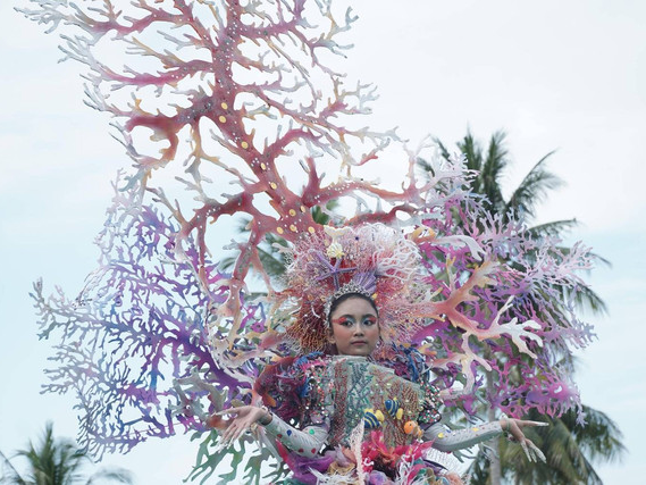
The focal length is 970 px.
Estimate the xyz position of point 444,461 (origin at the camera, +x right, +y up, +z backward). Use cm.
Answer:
(73, -131, -578)

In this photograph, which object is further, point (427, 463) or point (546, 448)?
point (546, 448)

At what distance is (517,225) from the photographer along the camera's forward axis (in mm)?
6916

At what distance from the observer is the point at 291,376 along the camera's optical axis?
6109 mm

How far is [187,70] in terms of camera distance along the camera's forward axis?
635 centimetres

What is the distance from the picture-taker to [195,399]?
588cm

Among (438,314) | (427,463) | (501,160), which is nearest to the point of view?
(427,463)

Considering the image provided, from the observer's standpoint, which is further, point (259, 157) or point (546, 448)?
point (546, 448)

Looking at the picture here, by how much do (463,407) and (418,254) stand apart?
45.7 inches

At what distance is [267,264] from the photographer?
58.6 feet

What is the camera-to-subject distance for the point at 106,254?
21.2ft

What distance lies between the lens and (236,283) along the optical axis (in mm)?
6232

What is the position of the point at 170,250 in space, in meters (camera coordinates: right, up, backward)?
(-0.99, -0.05, -6.34)

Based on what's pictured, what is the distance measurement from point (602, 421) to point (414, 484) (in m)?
19.5

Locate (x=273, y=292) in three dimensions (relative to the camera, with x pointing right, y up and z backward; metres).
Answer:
(-0.33, -0.33, -6.44)

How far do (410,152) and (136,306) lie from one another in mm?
2137

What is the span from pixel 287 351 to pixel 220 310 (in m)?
0.63

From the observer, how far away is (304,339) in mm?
6362

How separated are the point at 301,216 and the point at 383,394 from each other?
1371 millimetres

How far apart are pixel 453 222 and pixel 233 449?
238 cm

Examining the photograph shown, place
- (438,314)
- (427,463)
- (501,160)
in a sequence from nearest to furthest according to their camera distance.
1. (427,463)
2. (438,314)
3. (501,160)

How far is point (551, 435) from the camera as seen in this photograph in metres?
22.5

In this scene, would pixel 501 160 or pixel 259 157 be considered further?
pixel 501 160
